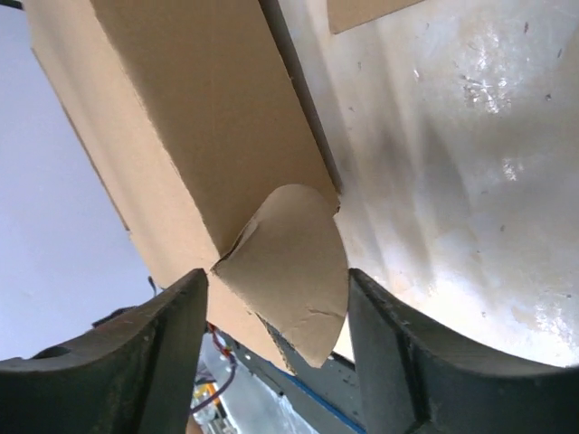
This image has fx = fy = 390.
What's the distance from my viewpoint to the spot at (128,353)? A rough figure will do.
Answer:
Looks like 7 centimeters.
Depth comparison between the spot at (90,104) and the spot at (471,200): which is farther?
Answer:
The spot at (90,104) sits farther back.
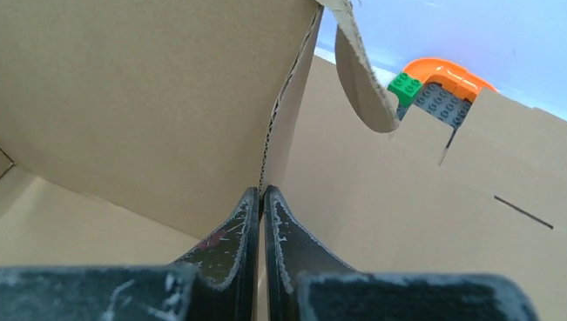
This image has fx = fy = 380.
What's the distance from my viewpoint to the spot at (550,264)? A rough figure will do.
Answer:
Looks like 36 centimeters.
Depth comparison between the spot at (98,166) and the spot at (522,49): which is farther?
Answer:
The spot at (522,49) sits farther back.
